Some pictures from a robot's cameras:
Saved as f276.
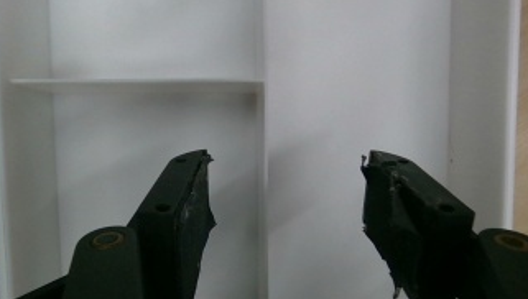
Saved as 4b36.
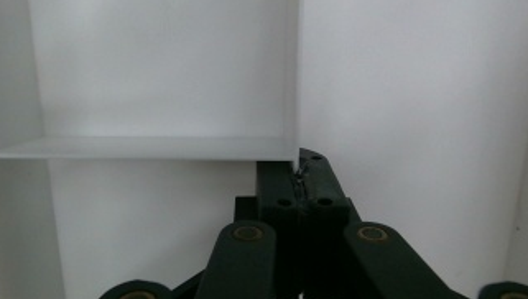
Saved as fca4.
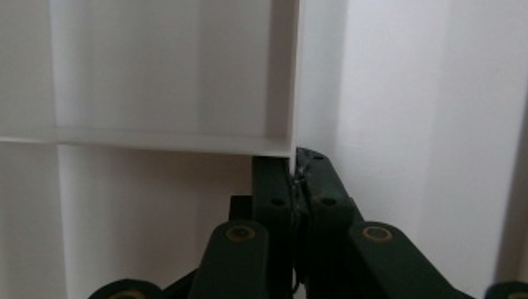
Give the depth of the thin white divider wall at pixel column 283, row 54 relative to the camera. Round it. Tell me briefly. About 0.16 meters.
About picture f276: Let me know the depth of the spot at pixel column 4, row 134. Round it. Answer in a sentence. It's roughly 0.10 meters from the lens.
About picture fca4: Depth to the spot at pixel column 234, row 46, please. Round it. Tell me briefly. About 0.16 meters.
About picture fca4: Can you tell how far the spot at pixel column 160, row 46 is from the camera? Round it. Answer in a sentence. It's 0.16 meters away.
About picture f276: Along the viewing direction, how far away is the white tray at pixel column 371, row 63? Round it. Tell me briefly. Maybe 0.14 meters.
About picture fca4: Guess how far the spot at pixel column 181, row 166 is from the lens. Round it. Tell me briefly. Roughly 0.16 meters from the viewpoint.
